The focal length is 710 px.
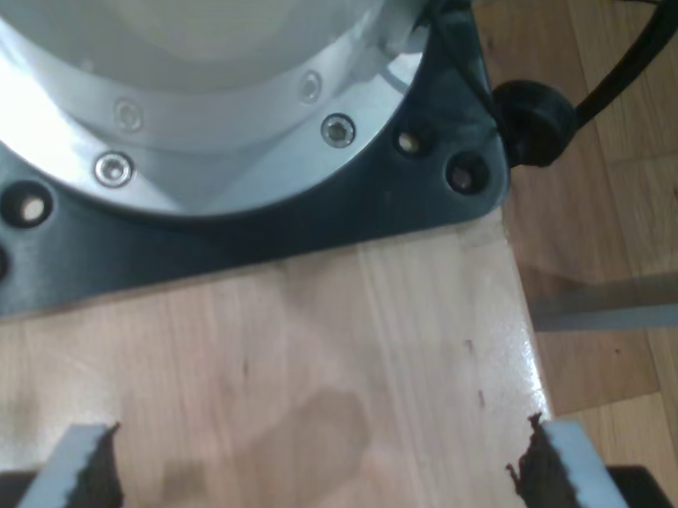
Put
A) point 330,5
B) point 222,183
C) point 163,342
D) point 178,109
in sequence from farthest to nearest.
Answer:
point 163,342 > point 222,183 > point 178,109 > point 330,5

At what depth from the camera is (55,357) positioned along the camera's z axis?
0.568 ft

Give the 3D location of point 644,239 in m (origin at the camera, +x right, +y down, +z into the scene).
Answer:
(0.477, -0.023, 1.115)

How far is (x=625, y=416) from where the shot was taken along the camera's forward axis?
1.028 metres

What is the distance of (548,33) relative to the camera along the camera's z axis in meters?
1.154

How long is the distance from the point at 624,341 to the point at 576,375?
88 millimetres

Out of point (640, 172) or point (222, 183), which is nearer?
point (222, 183)

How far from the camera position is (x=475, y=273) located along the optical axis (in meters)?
0.192

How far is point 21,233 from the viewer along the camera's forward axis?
0.562 ft

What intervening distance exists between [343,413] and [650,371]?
977mm

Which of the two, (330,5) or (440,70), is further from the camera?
(440,70)

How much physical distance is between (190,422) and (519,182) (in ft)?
3.207

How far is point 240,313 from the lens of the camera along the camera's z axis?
0.182 meters

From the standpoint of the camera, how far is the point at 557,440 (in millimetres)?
115

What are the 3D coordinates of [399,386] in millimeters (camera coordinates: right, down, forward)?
(16, 35, 186)

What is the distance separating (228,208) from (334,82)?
0.183ft

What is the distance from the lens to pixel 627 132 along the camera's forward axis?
3.716 ft

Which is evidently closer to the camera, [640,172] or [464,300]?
[464,300]

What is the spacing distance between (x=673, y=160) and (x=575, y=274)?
25.5 cm

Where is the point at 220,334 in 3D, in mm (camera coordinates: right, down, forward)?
(-30, 21, 180)

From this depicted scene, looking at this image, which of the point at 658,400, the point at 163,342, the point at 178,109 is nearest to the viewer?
the point at 178,109

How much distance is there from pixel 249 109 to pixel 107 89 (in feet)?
0.069

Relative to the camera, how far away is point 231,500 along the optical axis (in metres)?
0.176
